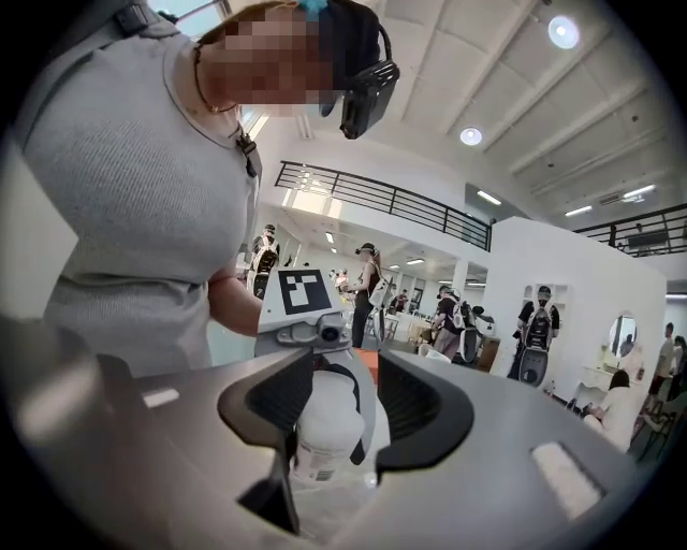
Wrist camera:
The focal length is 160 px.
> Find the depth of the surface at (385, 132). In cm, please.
387.5 cm
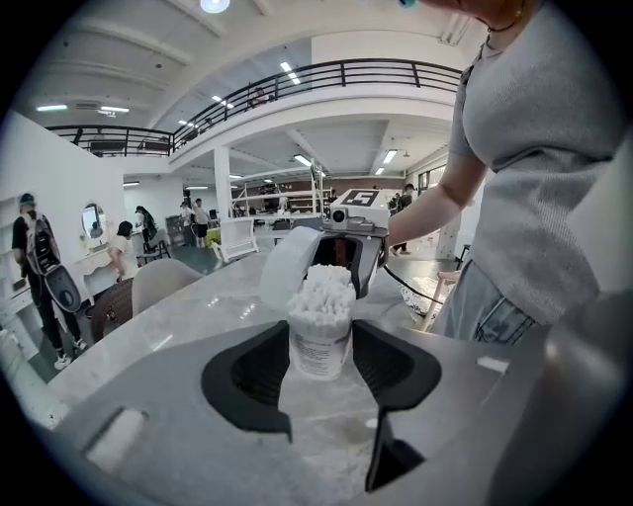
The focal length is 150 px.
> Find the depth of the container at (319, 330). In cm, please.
8.9 cm
